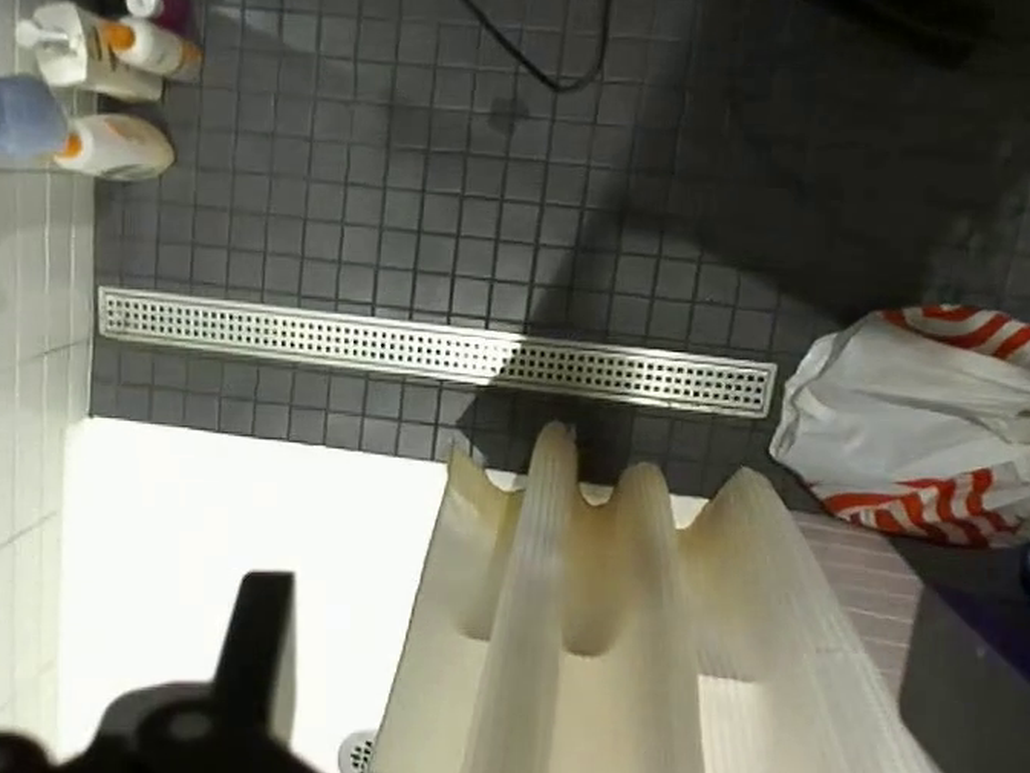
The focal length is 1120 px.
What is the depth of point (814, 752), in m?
0.86
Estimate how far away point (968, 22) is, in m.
1.37
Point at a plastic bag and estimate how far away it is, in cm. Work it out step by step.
Location: (960, 420)
Edges: (950, 544), (996, 313)
Span in the image = √((996 − 950)² + (544 − 313)²) = 236 px
Physical span ≈ 28.9 cm
Depth = focal length × physical span ÷ span in the image = 1120 × 28.9 ÷ 236 = 137.2 cm
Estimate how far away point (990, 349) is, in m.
1.27
